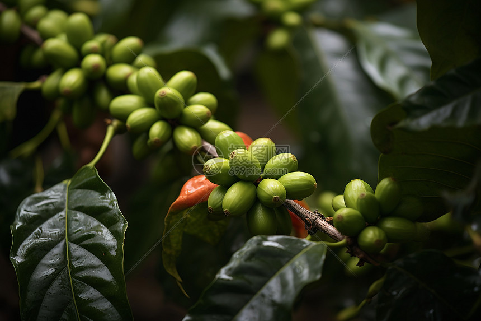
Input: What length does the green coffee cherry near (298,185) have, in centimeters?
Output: Somewhere around 1.6 cm.
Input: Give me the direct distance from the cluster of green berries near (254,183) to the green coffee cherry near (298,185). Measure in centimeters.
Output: They're about 1.5 cm apart.
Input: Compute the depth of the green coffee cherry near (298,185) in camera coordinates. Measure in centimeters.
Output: 13.0 cm, roughly.
